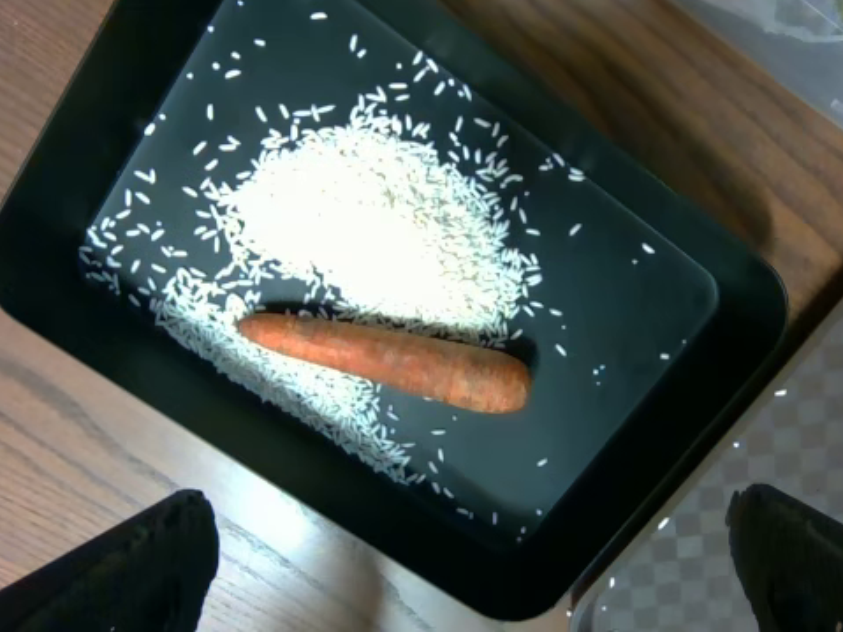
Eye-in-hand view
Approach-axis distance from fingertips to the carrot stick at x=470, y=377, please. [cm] 13.4 cm forward.
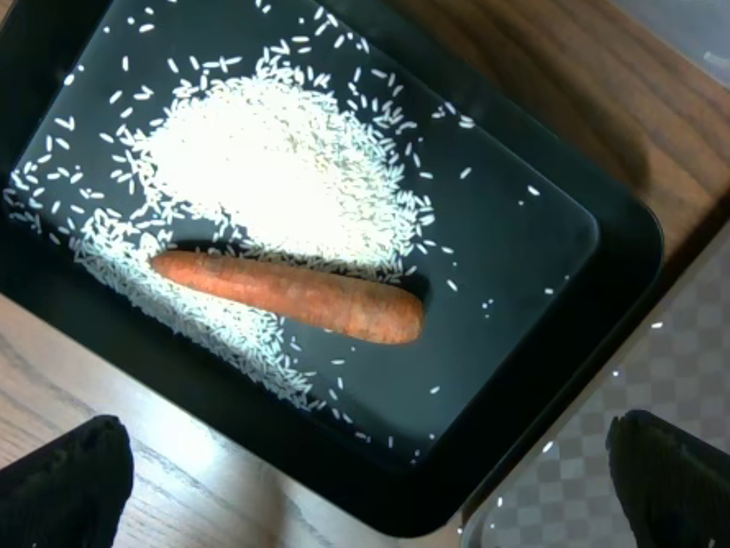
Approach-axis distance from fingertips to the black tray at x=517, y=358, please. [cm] 14.5 cm forward.
